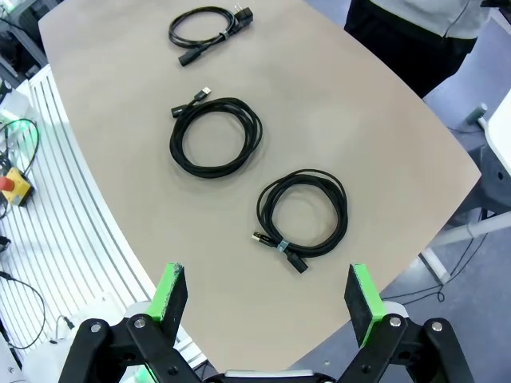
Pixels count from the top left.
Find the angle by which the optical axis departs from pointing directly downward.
16 degrees
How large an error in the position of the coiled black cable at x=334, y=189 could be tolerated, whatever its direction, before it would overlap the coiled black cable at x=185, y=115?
51 mm
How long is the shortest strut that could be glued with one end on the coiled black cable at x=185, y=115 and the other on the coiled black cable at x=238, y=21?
83 mm
